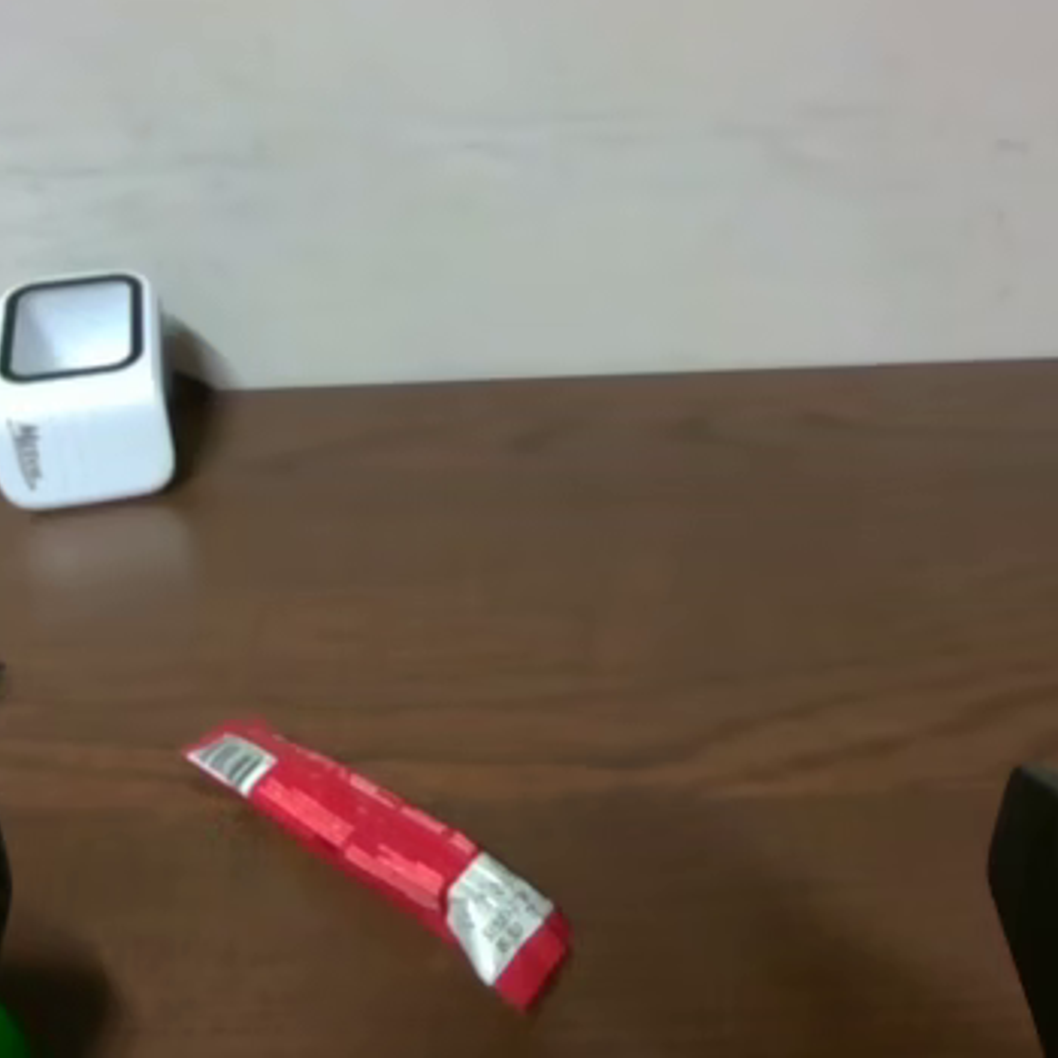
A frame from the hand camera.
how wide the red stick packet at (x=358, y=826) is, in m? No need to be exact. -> 0.02 metres
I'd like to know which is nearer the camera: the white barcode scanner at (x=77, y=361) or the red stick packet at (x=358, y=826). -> the red stick packet
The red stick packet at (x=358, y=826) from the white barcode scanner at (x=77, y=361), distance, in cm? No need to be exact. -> 32 centimetres
